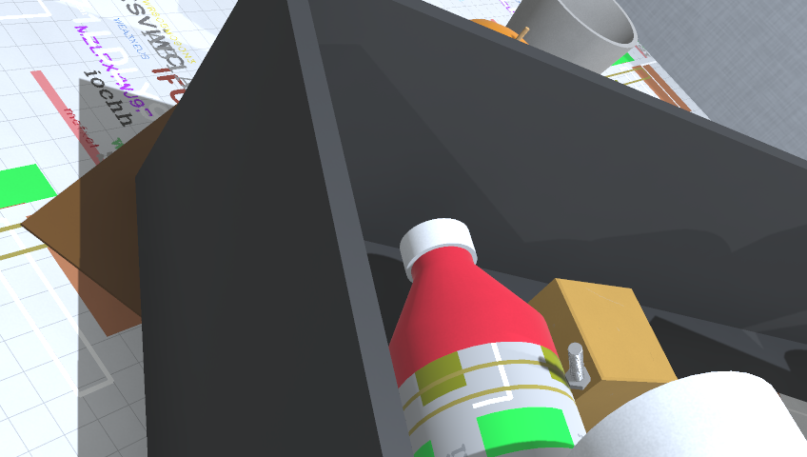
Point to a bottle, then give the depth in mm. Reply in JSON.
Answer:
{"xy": [475, 358], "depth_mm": 321}

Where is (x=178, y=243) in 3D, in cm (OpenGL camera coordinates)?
(-7.6, -0.5, -31.4)

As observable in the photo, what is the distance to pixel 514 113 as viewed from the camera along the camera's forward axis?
0.376 m

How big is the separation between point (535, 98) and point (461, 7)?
0.942ft

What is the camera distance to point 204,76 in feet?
1.074

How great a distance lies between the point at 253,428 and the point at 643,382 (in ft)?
0.656

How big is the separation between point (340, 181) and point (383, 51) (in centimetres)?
10.9

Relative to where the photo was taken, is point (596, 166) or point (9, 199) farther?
point (596, 166)

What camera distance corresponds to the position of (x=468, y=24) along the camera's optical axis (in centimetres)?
34.0

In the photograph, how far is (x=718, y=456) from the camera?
0.761ft

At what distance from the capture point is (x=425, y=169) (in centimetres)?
39.1

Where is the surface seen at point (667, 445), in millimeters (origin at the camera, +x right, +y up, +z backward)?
(67, -55, -237)

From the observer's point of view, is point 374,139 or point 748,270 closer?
point 374,139

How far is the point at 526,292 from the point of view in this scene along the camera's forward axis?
46.5 centimetres

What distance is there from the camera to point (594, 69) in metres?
0.531

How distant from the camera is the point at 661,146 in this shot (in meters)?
0.412

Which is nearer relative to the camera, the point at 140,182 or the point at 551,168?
the point at 140,182

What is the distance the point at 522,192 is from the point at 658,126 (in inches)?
2.54
